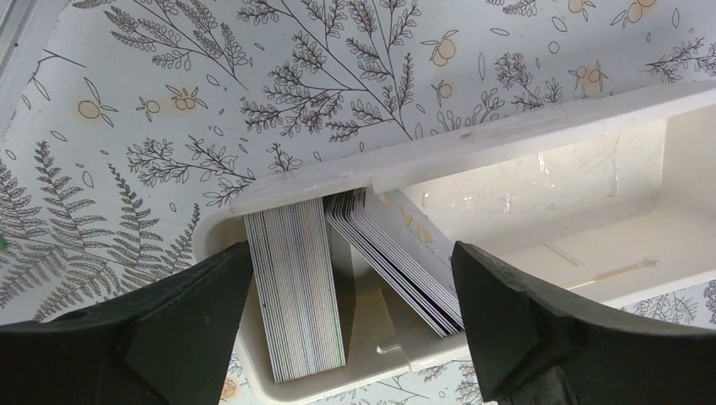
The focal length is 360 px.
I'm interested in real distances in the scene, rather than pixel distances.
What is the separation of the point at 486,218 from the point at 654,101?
9.5cm

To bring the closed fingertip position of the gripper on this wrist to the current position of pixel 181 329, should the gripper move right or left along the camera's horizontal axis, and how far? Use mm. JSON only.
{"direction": "left", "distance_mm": 42}

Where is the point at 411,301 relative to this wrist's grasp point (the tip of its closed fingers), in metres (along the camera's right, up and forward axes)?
(0.026, -0.024, 0.014)

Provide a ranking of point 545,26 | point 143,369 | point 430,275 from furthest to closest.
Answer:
point 545,26
point 430,275
point 143,369

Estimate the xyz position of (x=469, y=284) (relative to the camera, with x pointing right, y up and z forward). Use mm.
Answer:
(39, -28, 128)

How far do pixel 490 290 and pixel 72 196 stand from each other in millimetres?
194

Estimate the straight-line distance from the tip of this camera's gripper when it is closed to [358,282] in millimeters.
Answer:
67

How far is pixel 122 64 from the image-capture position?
0.161 m

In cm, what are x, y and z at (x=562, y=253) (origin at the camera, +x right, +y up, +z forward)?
(12.1, -2.8, 21.4)

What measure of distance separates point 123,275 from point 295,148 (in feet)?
0.374

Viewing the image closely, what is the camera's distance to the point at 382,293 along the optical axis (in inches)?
8.32

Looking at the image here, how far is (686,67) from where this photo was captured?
0.690ft

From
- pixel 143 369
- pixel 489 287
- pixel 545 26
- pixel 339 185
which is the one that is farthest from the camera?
pixel 545 26

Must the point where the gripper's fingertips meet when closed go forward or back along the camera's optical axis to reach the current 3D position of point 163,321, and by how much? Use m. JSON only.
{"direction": "back", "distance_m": 0.069}

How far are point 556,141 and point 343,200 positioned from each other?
0.286 ft

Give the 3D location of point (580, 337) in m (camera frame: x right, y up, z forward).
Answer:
(0.040, -0.024, 0.066)

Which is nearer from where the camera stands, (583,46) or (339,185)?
(339,185)

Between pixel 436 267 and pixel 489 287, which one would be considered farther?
pixel 436 267

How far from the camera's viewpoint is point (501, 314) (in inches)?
3.97

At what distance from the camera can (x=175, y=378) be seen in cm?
8.6

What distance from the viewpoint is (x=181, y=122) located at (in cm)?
17.3

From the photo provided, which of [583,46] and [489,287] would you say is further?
[583,46]

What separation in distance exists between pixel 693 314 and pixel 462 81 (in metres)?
0.269

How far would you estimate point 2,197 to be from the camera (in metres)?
0.170

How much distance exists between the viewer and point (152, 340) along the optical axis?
76mm

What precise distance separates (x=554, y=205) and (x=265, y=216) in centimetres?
17.5

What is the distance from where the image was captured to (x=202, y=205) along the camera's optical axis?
0.187 meters
